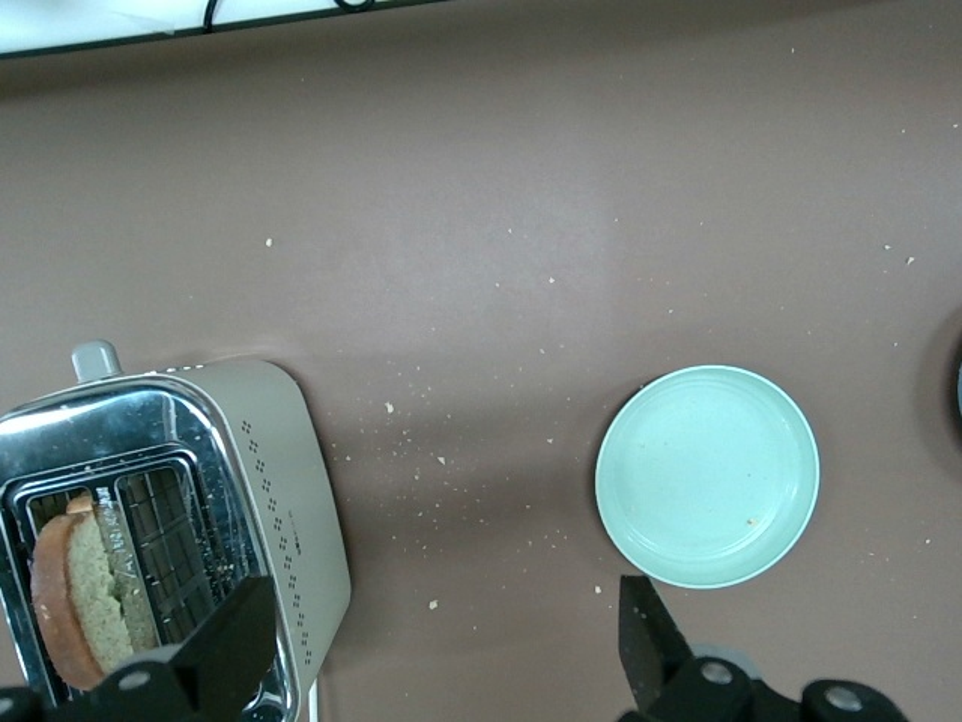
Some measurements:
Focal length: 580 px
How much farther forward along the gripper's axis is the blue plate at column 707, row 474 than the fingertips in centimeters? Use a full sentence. Moving straight along its axis, the tool tip reaches the level of the blue plate at column 707, row 474 after 35.7 centimetres.
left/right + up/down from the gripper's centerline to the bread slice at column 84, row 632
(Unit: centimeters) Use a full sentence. Aiming the tool tip at the bread slice at column 84, row 632 without moving forward requires 20.2 centimetres left and 9.0 centimetres down.
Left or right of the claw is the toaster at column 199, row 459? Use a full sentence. Compared with the jaws, the toaster at column 199, row 459 is off to the left.
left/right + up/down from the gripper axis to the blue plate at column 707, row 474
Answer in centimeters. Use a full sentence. To line the gripper up with the blue plate at column 707, row 474 in its own frame, it should move 21.0 centimetres right and 6.6 centimetres down.
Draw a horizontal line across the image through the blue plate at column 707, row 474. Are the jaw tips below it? Yes.
